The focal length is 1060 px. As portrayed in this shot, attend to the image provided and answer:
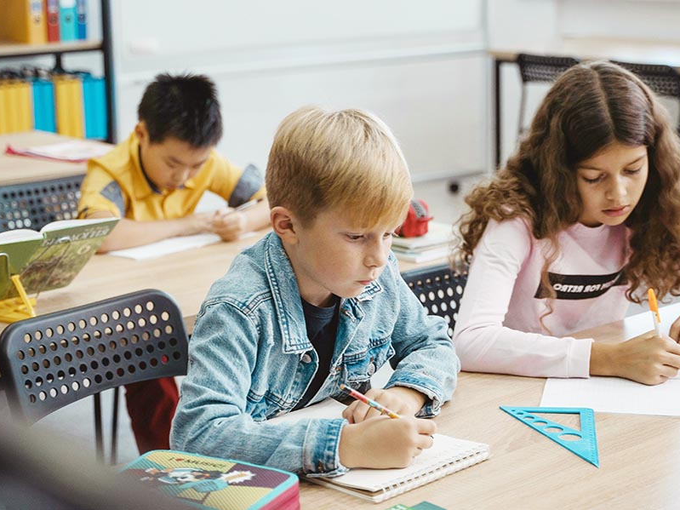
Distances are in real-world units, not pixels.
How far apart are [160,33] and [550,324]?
360 cm

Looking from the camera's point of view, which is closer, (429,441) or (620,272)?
(429,441)

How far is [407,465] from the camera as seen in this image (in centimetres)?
115

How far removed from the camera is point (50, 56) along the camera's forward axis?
4.95m

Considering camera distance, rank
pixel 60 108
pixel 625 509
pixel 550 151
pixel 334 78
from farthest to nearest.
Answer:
1. pixel 334 78
2. pixel 60 108
3. pixel 550 151
4. pixel 625 509

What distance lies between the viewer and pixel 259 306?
4.18 ft

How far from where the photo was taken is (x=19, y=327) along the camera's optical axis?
150 centimetres

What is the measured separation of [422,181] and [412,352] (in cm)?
480

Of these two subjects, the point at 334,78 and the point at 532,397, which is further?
the point at 334,78

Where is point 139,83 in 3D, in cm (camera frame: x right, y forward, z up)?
(-97, 507, 82)

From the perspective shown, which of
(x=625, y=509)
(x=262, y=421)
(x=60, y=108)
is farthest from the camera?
(x=60, y=108)

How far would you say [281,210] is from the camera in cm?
130

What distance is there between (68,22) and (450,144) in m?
2.56

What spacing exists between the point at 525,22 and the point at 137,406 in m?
4.60

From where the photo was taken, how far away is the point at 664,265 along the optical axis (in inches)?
73.3

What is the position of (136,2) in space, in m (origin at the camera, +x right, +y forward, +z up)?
(-0.96, 4.98, 1.19)

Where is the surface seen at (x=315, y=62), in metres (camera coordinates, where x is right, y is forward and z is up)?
(-0.13, 5.66, 1.03)

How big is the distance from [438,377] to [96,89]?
3.69 metres

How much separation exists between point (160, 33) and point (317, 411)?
13.3 ft

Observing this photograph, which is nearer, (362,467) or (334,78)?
(362,467)

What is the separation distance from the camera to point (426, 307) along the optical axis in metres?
1.91

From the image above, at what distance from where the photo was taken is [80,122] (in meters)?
4.70

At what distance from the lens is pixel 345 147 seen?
49.1 inches
